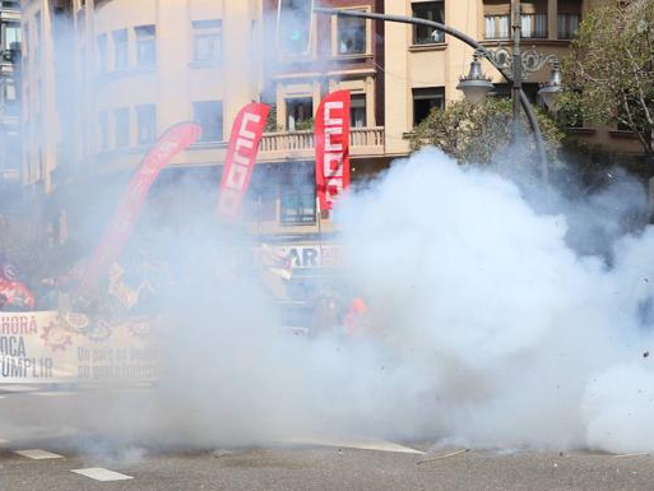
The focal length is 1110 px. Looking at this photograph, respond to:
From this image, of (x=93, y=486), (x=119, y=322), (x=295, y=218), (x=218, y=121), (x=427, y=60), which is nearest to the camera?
(x=93, y=486)

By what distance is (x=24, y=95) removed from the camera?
49.7 ft

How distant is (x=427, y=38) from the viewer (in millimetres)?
31043

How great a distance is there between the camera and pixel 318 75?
81.7ft

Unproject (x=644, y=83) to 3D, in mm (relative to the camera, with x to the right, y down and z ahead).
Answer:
(6320, -3224, 22026)

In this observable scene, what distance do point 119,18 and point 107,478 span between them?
9.01 metres

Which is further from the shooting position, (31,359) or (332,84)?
(332,84)

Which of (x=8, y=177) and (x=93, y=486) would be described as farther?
(x=8, y=177)

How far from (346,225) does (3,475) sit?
3.91 metres

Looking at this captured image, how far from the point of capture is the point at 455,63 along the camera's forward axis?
1218 inches

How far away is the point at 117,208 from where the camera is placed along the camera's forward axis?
48.6 ft

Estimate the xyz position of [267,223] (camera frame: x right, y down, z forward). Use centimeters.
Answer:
(-94, -34, 1725)

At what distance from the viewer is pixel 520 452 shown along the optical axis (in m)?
9.07

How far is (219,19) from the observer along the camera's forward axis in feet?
50.0

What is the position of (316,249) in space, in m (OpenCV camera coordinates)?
(-0.20, 0.08, 22.00)

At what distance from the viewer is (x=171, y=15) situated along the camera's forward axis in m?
15.5

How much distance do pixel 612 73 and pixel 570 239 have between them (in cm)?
1166

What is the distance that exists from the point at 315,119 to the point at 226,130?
324 inches

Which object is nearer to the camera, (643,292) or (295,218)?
(643,292)

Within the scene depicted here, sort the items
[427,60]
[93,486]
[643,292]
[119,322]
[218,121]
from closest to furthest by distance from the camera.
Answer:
[93,486] → [643,292] → [119,322] → [218,121] → [427,60]

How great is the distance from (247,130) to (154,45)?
10.2ft

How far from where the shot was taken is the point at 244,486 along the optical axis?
25.7 feet

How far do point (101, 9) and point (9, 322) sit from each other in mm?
4231
